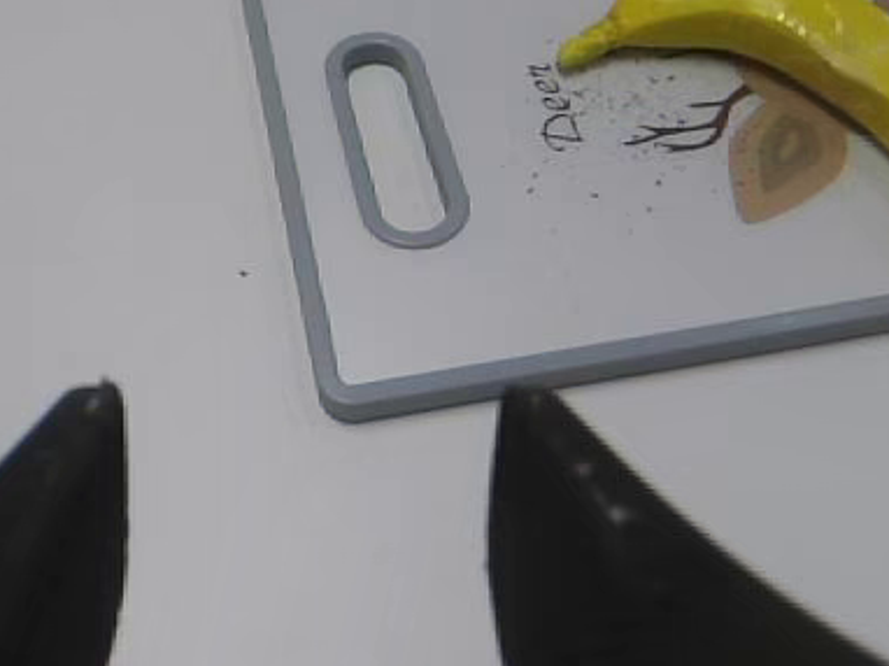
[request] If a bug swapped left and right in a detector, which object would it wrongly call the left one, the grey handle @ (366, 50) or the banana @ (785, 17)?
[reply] the banana
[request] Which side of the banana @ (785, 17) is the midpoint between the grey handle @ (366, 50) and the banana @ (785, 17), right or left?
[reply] left
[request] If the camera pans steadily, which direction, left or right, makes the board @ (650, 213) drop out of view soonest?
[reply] left
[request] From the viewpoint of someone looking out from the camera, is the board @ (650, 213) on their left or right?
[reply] right
